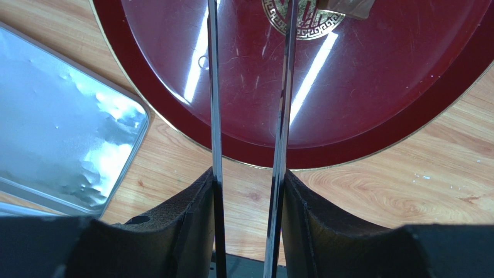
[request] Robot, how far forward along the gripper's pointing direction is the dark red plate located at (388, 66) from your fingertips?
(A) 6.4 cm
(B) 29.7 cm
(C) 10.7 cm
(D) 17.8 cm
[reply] (C)
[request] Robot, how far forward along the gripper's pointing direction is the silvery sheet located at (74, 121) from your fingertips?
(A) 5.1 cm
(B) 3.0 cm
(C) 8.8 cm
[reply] (C)
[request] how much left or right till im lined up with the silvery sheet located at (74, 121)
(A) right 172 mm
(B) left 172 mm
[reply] (B)
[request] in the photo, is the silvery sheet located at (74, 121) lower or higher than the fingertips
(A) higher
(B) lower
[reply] (A)
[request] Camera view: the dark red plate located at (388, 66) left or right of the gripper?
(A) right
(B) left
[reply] (A)
